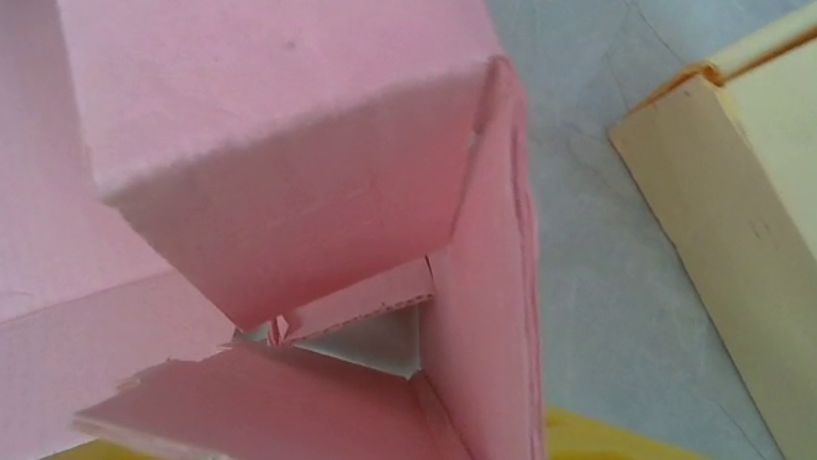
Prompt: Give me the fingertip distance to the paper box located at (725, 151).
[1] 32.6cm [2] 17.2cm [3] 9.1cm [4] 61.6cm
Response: [3]

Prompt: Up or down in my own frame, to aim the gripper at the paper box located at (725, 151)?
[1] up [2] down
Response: [1]

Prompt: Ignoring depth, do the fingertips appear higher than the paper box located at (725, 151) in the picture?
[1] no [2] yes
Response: [1]

